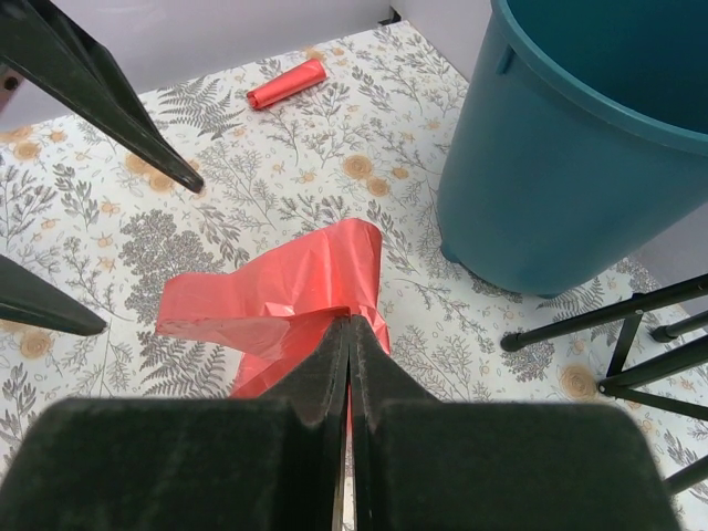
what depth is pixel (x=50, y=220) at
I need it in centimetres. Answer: 48.4 centimetres
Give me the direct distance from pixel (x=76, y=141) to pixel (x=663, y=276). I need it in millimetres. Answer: 746 millimetres
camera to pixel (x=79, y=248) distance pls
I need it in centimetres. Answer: 47.1 centimetres
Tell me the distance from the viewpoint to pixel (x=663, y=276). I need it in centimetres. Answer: 52.5 centimetres
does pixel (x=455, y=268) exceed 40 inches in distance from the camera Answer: nope
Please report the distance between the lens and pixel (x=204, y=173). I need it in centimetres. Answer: 53.5 centimetres
